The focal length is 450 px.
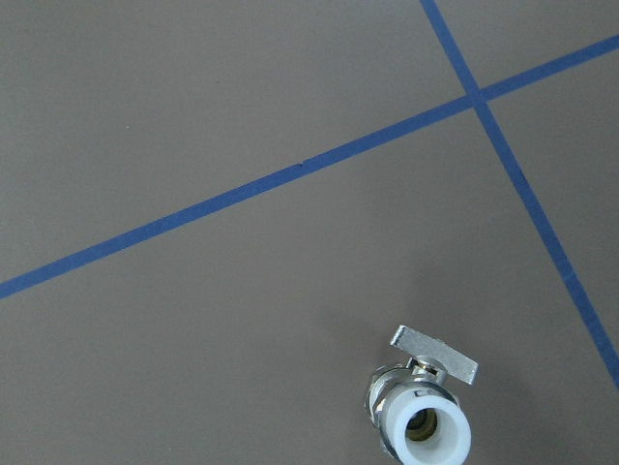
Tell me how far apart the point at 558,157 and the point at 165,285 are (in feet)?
0.923

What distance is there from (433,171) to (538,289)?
0.340ft

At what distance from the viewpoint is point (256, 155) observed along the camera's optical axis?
31.0 centimetres

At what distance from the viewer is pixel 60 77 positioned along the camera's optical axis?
1.041 ft

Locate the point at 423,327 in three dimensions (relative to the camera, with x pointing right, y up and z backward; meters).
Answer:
(0.074, -0.061, -0.293)

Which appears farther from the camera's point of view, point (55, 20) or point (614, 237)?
point (55, 20)

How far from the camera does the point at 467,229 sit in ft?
0.993

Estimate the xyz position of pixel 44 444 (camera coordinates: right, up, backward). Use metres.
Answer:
(-0.168, -0.133, -0.282)

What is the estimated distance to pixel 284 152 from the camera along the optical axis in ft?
1.017

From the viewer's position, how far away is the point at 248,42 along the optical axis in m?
0.322

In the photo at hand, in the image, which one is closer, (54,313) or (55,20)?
(54,313)

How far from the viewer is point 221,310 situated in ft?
0.966

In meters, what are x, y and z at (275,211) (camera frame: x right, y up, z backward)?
(-0.023, 0.015, -0.304)

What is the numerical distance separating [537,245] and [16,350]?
350 mm

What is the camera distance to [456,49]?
0.322m

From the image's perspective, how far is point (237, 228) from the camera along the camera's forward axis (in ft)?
0.992

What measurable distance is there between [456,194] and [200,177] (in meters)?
0.175

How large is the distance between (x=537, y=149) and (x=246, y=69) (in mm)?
211

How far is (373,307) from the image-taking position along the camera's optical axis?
0.967ft

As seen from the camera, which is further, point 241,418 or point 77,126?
point 77,126

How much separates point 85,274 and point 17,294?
0.151 feet
